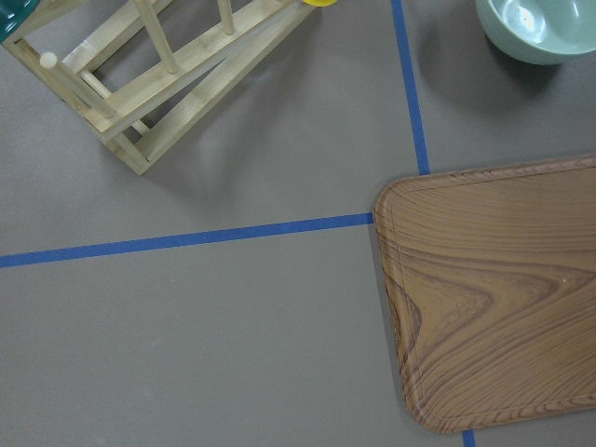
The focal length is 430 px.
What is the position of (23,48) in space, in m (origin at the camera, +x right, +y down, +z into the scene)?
(-0.201, -0.130, 0.316)

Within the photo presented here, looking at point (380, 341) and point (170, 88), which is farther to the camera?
point (380, 341)

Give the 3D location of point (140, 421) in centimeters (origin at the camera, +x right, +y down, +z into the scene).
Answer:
(-12.9, 16.0, 35.3)

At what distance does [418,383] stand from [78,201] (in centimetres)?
32.8

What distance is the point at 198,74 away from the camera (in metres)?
0.327

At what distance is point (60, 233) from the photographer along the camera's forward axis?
375mm

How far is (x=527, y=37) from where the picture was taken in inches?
16.27

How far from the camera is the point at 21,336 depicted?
1.183ft

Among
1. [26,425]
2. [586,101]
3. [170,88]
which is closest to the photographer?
[170,88]

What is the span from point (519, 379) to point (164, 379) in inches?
11.57

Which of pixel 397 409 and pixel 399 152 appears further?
pixel 399 152

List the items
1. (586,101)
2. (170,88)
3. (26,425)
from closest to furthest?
(170,88), (26,425), (586,101)

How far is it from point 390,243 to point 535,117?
187 mm

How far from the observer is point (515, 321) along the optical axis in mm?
365

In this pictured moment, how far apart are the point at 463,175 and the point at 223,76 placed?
22.9 centimetres

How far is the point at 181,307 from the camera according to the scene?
0.369 metres

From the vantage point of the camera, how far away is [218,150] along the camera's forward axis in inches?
15.40

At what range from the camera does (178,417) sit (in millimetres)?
355

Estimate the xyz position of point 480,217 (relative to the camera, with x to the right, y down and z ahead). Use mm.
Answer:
(158, -8, 377)

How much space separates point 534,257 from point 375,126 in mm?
180

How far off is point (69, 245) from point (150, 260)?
0.071 m

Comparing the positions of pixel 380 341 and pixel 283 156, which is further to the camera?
pixel 283 156

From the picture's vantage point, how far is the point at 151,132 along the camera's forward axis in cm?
37.4
